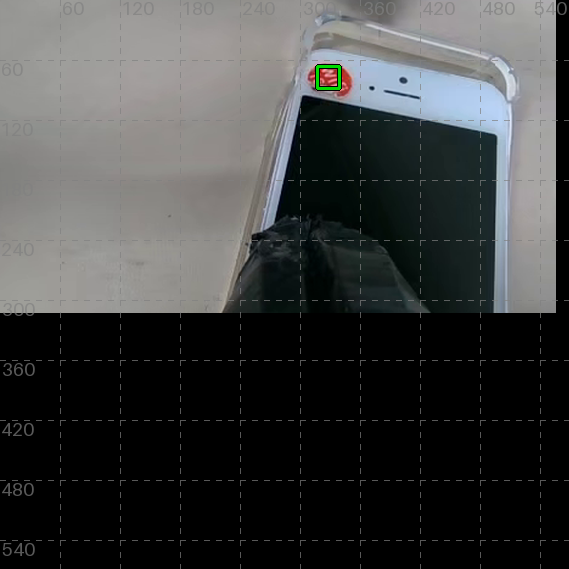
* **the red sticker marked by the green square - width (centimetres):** 1
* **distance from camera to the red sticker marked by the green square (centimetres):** 12
